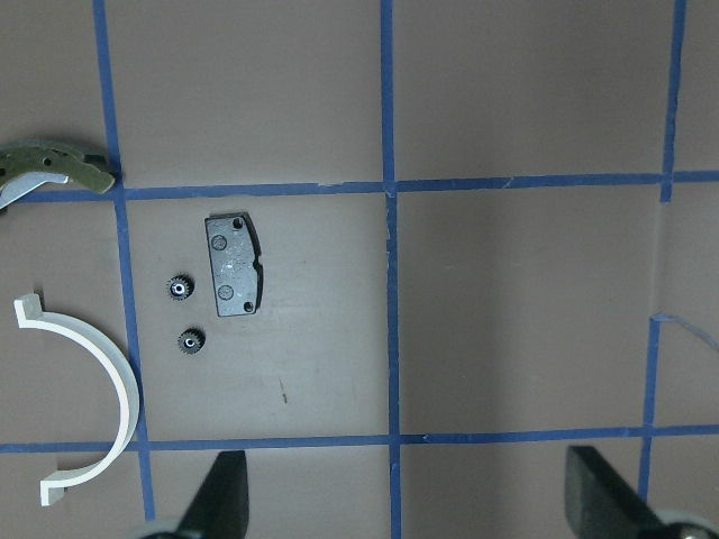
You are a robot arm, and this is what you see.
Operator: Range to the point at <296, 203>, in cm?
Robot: About 46.0 centimetres
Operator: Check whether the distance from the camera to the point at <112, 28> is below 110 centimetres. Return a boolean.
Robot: True
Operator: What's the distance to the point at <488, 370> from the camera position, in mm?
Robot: About 485 millimetres
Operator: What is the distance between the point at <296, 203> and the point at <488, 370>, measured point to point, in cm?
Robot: About 23.3 centimetres
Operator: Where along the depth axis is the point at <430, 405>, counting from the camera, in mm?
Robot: About 491 millimetres
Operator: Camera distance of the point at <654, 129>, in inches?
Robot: About 17.6 inches
